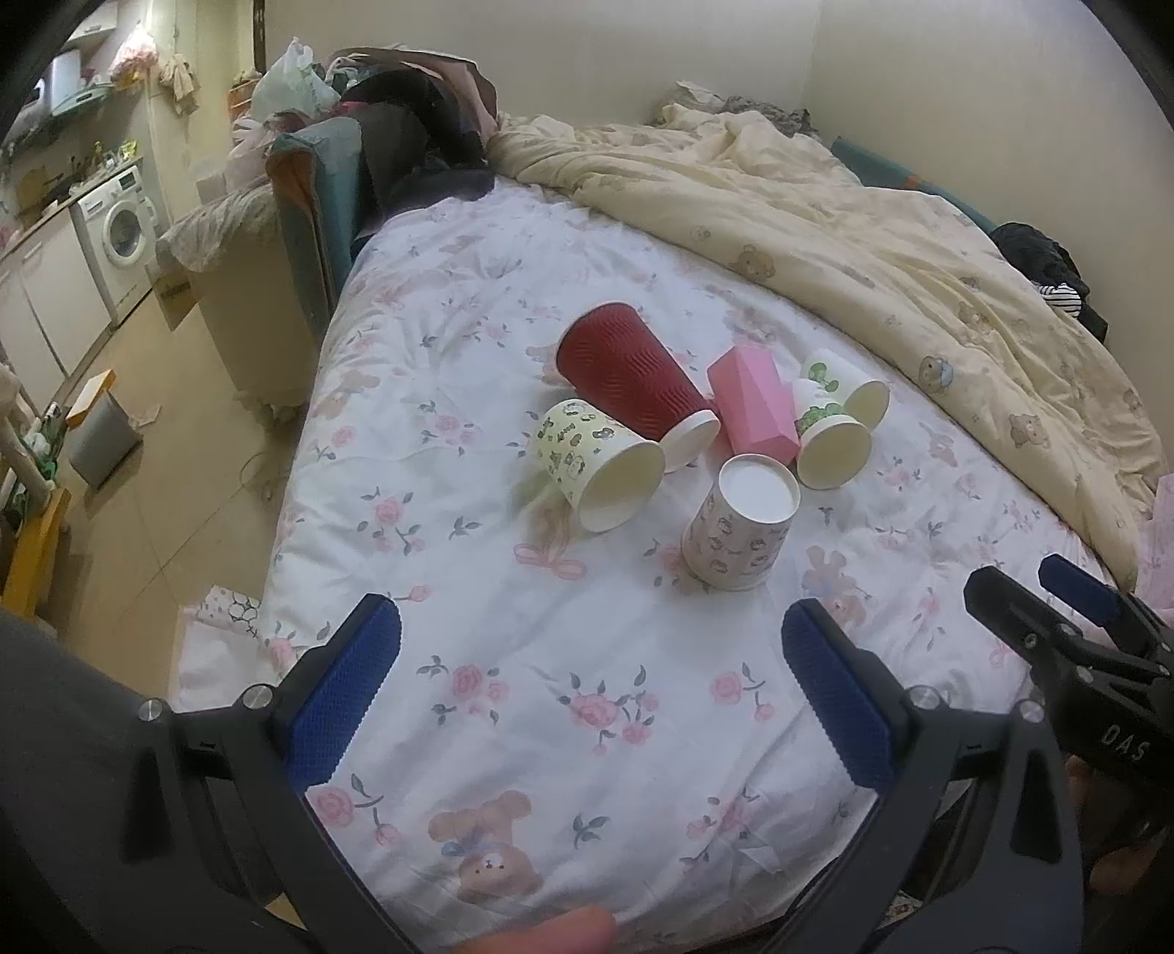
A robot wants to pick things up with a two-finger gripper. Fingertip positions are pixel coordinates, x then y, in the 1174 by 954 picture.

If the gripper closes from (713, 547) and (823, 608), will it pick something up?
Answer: No

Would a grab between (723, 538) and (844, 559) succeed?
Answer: No

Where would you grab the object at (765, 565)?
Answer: [[690, 493], [796, 548]]

